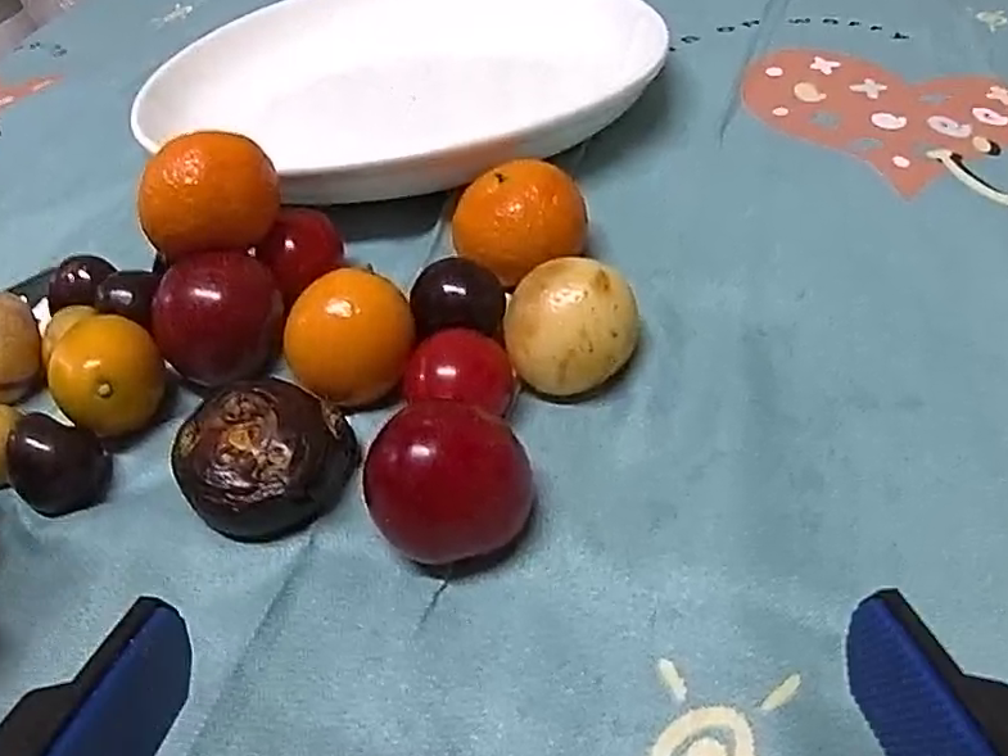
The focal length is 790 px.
> Claim one: the red fruit @ (443, 472) sits left of the wrinkled dark fruit @ (265, 456). Claim two: the red fruit @ (443, 472) sits right of the wrinkled dark fruit @ (265, 456). Which claim is false, the first claim or the second claim?
The first claim
> A sideways reach starts at the wrinkled dark fruit @ (265, 456) and ends at the red fruit @ (443, 472). Which image direction is that, left or right?
Right
> To set a cup down as far from the smaller orange @ (351, 334) as possible, which side of the image should it go on, left or right?
Right
